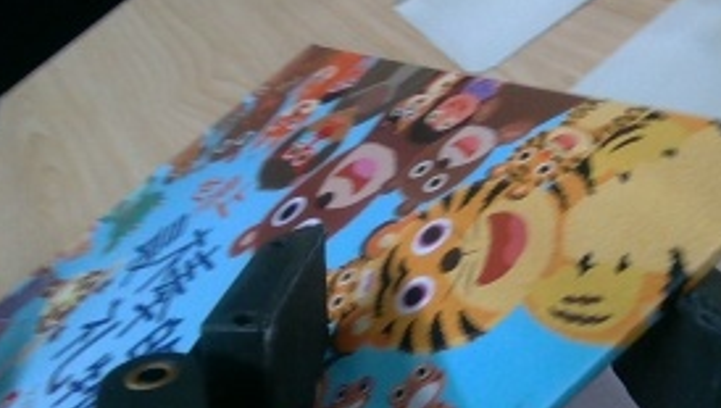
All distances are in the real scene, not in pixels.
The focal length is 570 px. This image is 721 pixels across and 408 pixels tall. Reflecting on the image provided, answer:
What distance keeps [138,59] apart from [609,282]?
41.1 centimetres

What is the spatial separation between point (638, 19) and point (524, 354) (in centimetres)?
20.0

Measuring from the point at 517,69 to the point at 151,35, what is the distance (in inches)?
11.82

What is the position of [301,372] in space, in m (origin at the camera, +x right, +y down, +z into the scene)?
(-0.009, 0.026, 0.088)

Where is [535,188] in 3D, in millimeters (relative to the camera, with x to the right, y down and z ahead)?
(34, -3, 109)

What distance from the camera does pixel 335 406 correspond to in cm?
9.5

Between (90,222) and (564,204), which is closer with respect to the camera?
(564,204)

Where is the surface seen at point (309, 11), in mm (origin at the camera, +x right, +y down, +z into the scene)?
(-29, -114, 355)

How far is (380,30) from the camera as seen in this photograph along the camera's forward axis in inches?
12.14

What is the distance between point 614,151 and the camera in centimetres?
10.1

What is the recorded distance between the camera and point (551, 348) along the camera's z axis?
3.03 inches

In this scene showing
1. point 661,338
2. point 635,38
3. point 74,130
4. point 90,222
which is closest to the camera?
point 661,338

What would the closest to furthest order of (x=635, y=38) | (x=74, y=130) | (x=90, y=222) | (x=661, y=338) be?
(x=661, y=338) → (x=635, y=38) → (x=90, y=222) → (x=74, y=130)

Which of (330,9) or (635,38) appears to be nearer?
(635,38)

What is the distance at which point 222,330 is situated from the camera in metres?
0.073

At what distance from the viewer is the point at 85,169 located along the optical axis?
36.0 centimetres

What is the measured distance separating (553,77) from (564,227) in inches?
6.18

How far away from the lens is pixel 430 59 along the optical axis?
0.902 feet

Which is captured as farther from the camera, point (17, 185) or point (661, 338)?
point (17, 185)

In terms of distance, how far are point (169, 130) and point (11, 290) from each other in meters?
0.119

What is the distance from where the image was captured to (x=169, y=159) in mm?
325

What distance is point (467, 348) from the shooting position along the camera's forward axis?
86 millimetres

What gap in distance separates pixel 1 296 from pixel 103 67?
0.636ft
